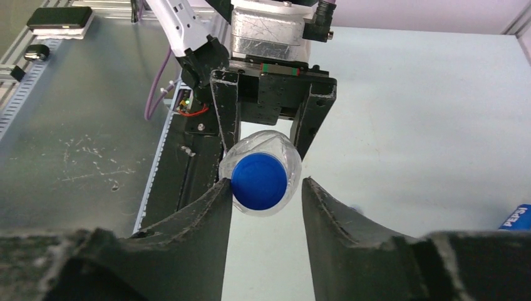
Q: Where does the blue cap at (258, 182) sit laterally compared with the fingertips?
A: 0.4 cm left
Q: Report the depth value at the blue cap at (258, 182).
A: Approx. 13.8 cm
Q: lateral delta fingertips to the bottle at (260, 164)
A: 0.3 cm left
